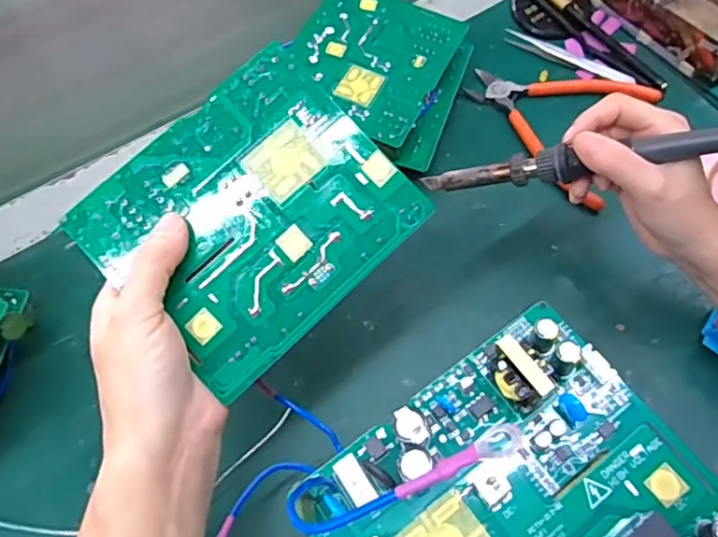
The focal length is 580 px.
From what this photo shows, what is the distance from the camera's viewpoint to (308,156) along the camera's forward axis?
27.6 centimetres

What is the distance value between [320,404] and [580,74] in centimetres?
33.6

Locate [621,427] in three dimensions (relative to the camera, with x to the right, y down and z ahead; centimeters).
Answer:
(10.2, 6.1, 22.4)

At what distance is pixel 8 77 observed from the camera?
52.9 centimetres

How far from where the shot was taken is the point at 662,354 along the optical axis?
361mm

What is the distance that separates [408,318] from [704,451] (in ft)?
0.631

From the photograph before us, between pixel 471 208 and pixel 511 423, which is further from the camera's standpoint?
pixel 471 208

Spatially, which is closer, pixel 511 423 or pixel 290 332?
pixel 511 423

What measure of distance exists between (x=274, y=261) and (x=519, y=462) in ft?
0.445

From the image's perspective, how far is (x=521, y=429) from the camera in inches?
8.98

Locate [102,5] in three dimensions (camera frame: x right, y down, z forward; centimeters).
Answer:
(-24.4, -25.4, 55.7)

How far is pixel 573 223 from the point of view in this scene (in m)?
0.410

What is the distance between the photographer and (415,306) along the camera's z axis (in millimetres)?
391

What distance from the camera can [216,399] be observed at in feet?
0.879

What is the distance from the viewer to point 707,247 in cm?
30.5

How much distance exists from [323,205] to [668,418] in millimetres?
248

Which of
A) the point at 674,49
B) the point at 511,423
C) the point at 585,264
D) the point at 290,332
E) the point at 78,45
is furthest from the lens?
the point at 78,45

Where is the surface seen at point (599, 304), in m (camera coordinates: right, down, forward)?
(0.161, 0.024, 0.381)

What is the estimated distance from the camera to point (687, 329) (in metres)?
0.364

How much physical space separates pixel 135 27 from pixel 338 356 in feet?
1.259

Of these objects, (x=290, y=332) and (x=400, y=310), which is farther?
(x=400, y=310)

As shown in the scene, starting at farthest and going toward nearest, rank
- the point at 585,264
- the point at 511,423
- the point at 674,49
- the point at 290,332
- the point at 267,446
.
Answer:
the point at 674,49, the point at 585,264, the point at 267,446, the point at 290,332, the point at 511,423

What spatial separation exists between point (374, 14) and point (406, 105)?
92 millimetres
